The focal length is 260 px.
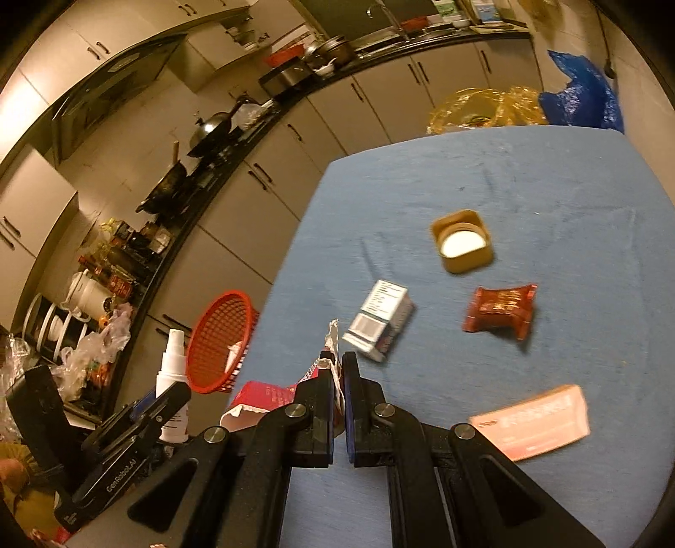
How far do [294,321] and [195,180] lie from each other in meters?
1.14

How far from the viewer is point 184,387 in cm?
16.6

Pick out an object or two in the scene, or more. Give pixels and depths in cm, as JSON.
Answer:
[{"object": "dark red snack wrapper", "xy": [500, 310], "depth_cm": 19.3}, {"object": "bottle", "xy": [173, 371], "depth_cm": 17.0}]

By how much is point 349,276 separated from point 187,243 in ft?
2.51

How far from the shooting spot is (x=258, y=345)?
1.226ft

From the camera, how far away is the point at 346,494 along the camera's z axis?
0.20 m

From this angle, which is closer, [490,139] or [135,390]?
[490,139]

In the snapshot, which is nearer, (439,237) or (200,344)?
(439,237)

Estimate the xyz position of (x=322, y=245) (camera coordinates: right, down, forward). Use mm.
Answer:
(-17, -75, 417)

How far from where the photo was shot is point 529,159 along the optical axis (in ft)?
0.91

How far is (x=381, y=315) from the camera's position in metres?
0.25

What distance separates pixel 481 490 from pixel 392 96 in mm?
1663

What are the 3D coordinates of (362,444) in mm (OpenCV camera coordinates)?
(9, 47, 68)

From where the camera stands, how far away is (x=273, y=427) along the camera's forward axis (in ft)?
0.23

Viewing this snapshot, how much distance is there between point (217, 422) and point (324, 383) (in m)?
1.10

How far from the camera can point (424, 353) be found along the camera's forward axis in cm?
24.6

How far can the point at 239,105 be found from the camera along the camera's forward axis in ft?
3.11

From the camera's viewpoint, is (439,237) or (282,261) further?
(282,261)
